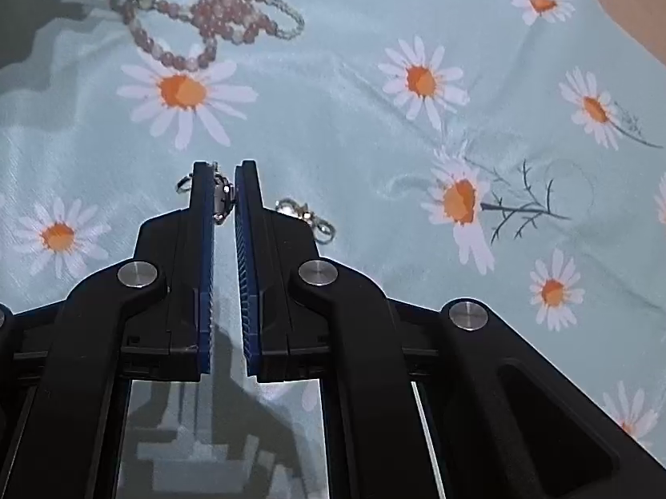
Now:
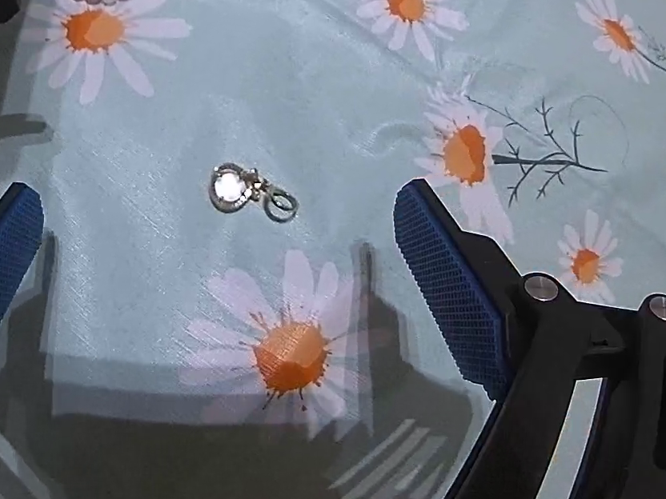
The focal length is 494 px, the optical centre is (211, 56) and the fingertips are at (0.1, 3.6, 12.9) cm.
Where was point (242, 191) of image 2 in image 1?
[296, 219]
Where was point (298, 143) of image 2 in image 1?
[337, 187]
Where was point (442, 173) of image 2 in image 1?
[441, 215]
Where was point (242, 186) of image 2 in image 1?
[296, 216]
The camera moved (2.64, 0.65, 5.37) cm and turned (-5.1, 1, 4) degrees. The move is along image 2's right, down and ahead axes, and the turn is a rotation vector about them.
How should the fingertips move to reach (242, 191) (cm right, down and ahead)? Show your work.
Same point in image 1: (296, 219)
Lens distortion: too large to triangulate
Depth by eye ~ 15.0 cm
Right of the camera = (x - centre x) * depth / focal length = (242 - 211) * 15.0 / 494 = 0.9 cm
Down from the camera = (y - centre y) * depth / focal length = (191 - 56) * 15.0 / 494 = 4.1 cm
Offset = (right, down, depth) - fingertips = (0.9, 4.1, 15.0) - (0.1, 3.6, 12.9) = (0.8, 0.5, 2.1) cm
Between the fingers? no
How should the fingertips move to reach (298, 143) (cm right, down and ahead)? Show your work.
Same point in image 1: (337, 187)
Lens distortion: too large to triangulate
Depth by eye ~ 16.2 cm
Right of the camera = (x - centre x) * depth / focal length = (298 - 211) * 16.2 / 494 = 2.9 cm
Down from the camera = (y - centre y) * depth / focal length = (143 - 56) * 16.2 / 494 = 2.9 cm
Offset = (right, down, depth) - fingertips = (2.9, 2.9, 16.2) - (0.1, 3.6, 12.9) = (2.8, -0.7, 3.3) cm
Between the fingers? no
